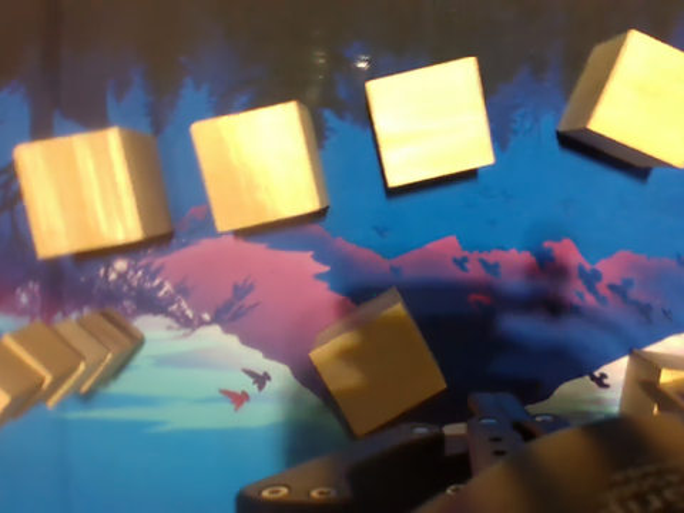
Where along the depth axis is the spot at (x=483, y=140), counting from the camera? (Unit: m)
0.352
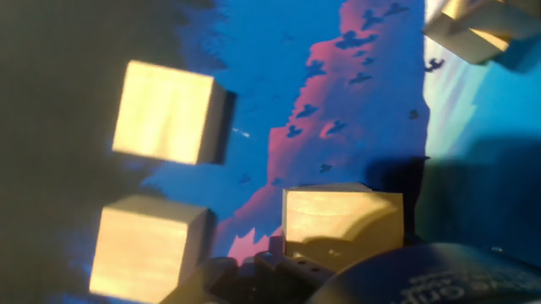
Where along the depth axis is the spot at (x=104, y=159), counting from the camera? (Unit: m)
0.321
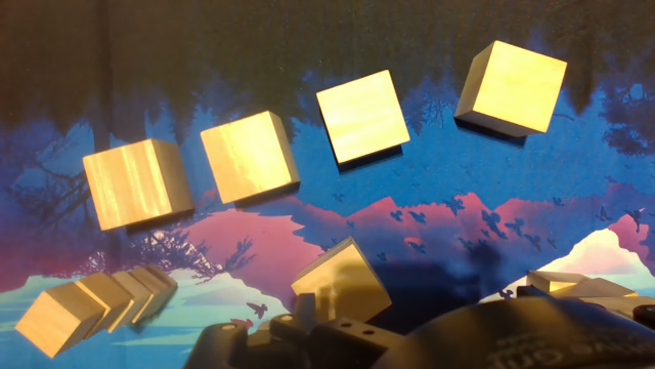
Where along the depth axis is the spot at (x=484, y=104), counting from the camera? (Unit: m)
0.363
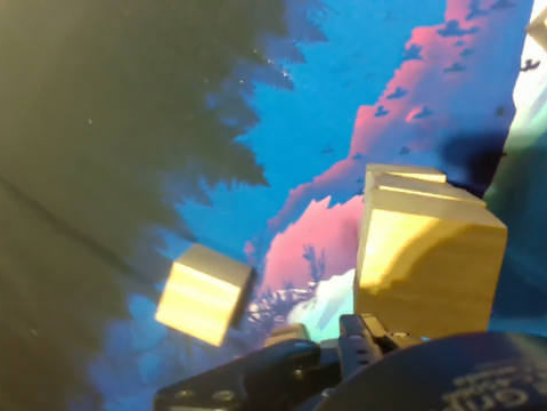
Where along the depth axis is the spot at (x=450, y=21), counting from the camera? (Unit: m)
0.428
